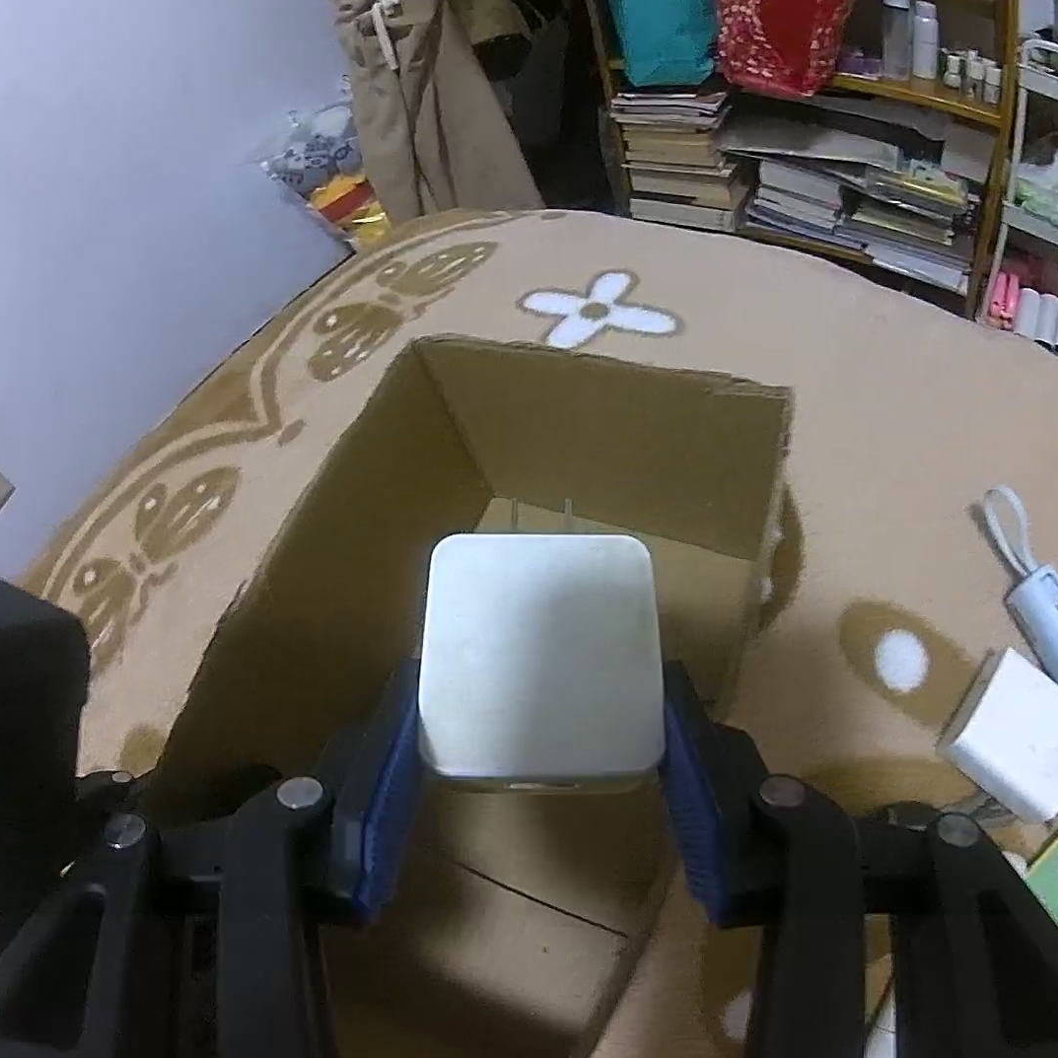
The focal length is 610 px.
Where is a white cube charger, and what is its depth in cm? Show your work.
Position in the image: (538, 642)
Edge pixels: (541, 534), (541, 786)
Size in pixels = 786 - 534 = 252 px
True size ~ 4.8 cm
Depth = focal length * true size / size in pixels = 610 * 4.8 / 252 = 11.6 cm
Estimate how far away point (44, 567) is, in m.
0.395
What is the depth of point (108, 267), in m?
0.866
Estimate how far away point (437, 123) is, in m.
0.948
